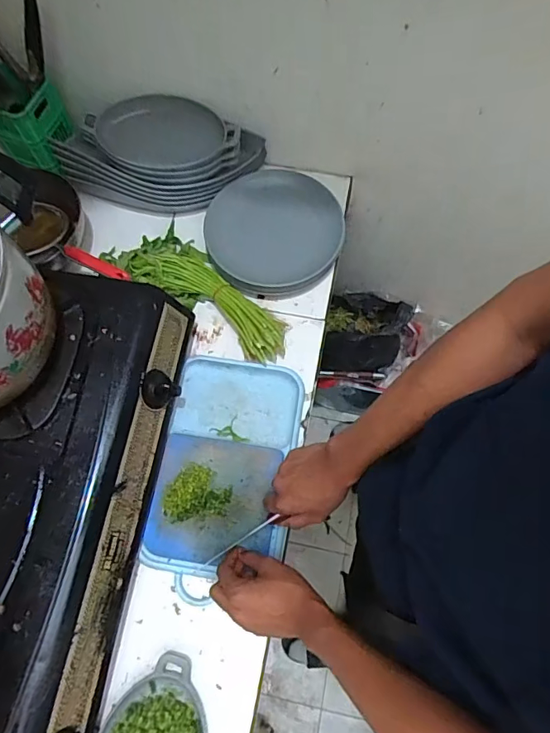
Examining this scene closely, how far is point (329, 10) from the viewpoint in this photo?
2.002 feet

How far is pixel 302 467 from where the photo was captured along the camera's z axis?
0.58 m

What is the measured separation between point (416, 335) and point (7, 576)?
102.2cm

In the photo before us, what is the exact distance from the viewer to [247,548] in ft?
2.04

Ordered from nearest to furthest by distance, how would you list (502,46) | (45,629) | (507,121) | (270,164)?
1. (45,629)
2. (502,46)
3. (507,121)
4. (270,164)

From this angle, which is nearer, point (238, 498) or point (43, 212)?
point (238, 498)

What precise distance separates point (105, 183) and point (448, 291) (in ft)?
2.62

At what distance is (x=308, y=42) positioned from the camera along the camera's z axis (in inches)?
27.01

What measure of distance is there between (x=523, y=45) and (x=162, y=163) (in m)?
0.55

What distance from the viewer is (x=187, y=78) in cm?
76.6

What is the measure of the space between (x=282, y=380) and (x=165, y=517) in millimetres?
254

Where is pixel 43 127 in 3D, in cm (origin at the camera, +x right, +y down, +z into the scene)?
(-36.6, -37.7, 75.7)

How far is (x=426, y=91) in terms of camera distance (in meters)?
0.70

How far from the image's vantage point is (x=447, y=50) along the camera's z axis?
636 mm

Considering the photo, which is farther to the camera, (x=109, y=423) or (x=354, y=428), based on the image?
(x=109, y=423)

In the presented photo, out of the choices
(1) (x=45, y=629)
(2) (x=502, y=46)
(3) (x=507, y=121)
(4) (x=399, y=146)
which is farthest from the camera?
(4) (x=399, y=146)

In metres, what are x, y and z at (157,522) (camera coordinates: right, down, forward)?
(-0.158, 0.210, 0.641)

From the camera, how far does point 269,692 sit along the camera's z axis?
123.8 centimetres

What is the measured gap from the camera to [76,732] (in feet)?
1.72

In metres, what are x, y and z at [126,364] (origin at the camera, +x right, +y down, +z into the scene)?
(-0.197, -0.003, 0.632)

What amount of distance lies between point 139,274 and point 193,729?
0.61 meters

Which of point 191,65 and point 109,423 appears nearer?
point 109,423

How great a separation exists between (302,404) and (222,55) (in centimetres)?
54.4
